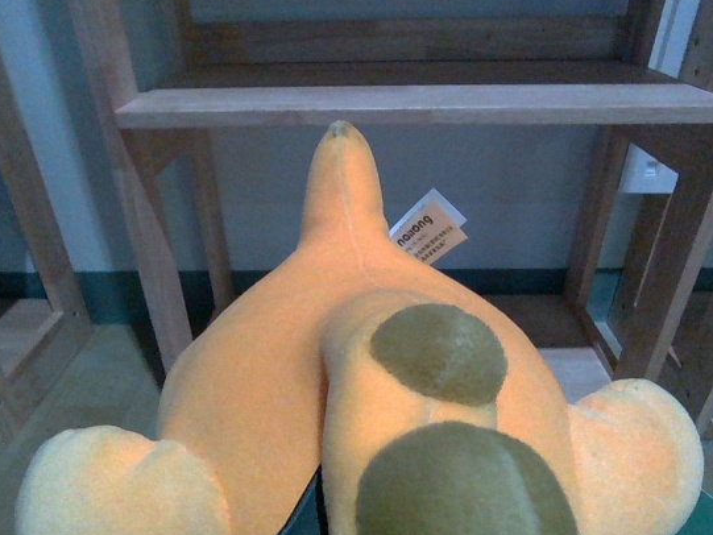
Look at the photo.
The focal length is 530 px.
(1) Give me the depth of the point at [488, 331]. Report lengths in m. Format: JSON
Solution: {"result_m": 0.080}
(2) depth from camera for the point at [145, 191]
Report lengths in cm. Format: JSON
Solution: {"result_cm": 56.0}
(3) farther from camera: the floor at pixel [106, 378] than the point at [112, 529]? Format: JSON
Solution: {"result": true}
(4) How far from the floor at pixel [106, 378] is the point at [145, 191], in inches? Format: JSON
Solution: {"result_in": 17.4}
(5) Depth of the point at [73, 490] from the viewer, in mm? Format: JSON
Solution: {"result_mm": 118}
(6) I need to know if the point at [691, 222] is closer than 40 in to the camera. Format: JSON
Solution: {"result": true}
